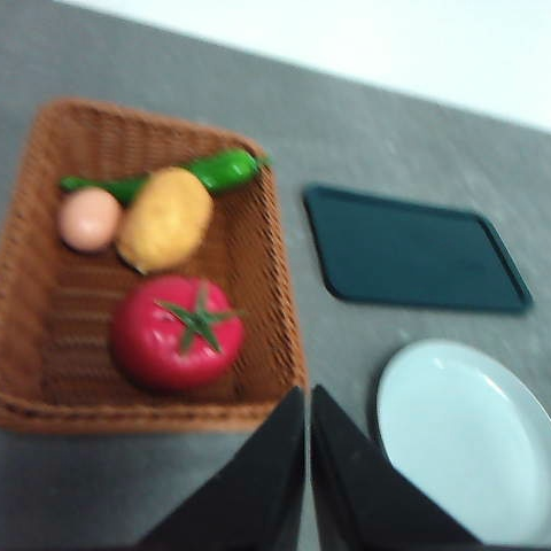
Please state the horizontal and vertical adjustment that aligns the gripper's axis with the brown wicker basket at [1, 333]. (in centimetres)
left: 17.5 centimetres, then down: 6.4 centimetres

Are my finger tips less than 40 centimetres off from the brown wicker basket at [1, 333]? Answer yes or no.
yes

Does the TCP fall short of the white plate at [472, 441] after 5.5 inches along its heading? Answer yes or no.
yes

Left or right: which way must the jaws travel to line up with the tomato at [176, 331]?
left

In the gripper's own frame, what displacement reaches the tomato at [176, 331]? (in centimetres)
left: 8.3 centimetres, then down: 7.5 centimetres, then forward: 18.7 centimetres

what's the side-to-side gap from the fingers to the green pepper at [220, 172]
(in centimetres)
left: 7.8 centimetres

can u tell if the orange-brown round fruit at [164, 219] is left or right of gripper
left

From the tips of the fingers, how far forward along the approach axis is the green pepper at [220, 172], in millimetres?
~355 millimetres

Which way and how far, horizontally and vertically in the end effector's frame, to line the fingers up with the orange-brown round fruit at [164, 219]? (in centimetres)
left: 10.7 centimetres, then down: 2.5 centimetres

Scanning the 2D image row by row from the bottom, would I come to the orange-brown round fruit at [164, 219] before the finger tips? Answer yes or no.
no

